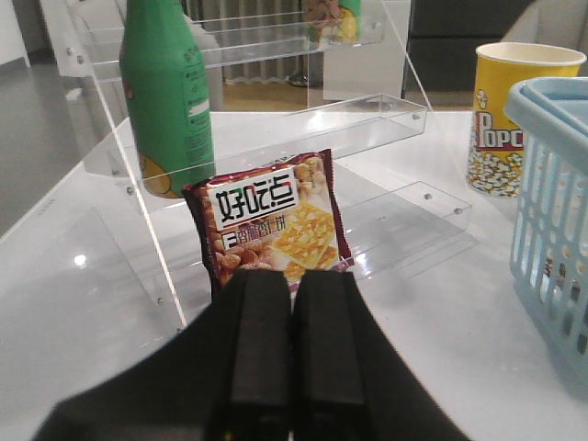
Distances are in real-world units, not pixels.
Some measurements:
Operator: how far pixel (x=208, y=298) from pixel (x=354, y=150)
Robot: The distance is about 215 millimetres.
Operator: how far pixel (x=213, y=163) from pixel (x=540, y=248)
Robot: The distance is about 285 millimetres.
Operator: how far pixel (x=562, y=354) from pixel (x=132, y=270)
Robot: The distance is about 394 millimetres.
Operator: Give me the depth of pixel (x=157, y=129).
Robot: I'd say 359 millimetres.
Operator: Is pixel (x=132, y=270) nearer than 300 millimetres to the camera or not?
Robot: no
